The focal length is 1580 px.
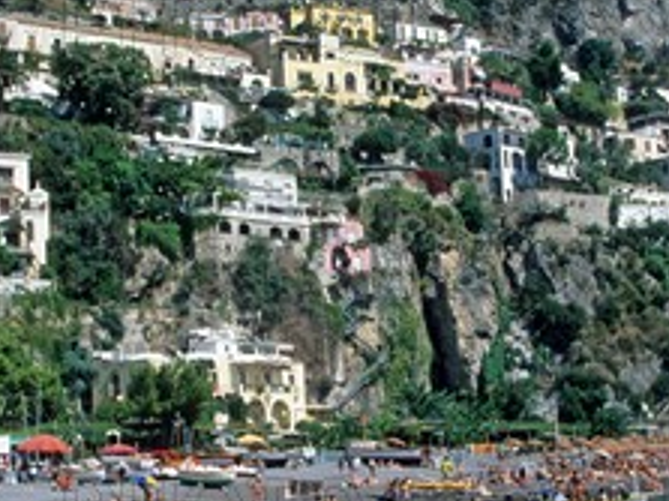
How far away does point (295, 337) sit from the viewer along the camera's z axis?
70.2m

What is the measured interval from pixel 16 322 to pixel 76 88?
68.4 ft

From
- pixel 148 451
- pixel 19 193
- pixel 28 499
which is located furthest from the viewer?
pixel 19 193

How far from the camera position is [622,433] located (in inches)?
3044

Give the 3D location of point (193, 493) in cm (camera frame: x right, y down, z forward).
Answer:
(-443, 763, 4924)

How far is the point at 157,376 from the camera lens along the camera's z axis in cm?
5748

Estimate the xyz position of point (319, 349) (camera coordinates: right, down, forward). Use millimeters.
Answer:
(-672, 4449, 70627)

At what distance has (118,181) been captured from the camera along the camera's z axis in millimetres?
70544

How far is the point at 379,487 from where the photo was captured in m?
53.8

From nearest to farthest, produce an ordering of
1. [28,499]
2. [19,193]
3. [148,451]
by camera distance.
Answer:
[28,499], [148,451], [19,193]

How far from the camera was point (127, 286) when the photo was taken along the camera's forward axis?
220 feet

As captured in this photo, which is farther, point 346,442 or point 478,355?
point 478,355

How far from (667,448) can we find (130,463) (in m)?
31.7

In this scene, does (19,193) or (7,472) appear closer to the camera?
(7,472)

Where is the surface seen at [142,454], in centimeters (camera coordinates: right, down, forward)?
(-662, 704, 5417)

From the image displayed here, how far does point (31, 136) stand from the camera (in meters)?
72.7

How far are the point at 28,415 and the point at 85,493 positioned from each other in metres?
9.25

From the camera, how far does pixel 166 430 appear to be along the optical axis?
58.1 meters

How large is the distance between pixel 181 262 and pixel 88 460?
687 inches

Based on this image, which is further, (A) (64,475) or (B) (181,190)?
(B) (181,190)

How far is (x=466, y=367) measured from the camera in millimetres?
76957

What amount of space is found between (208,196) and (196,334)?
865cm

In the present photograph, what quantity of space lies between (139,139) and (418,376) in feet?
59.5
